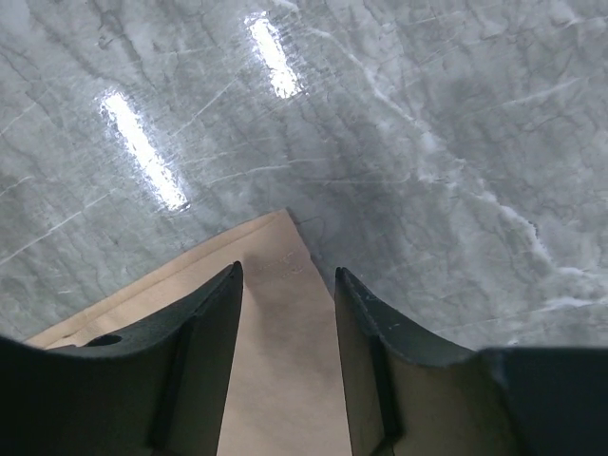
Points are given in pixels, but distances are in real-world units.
how far away is the spot at pixel (132, 176) from the spot at pixel (16, 156) approx. 4.7 cm
what is distance of the spot at pixel (132, 176) to the camera approx. 15.3 cm
depth from camera for the spot at pixel (16, 156) approx. 15.0 cm
Need depth of the spot at pixel (180, 139) from the camera. approx. 14.9 cm
What is the distance between the camera and the spot at pixel (275, 204)? approx. 15.7 cm
Say how far the spot at pixel (408, 55) is from the spot at pixel (558, 178). approx. 8.2 cm
Estimate the camera's range to the spot at pixel (558, 178). approx. 15.5 cm
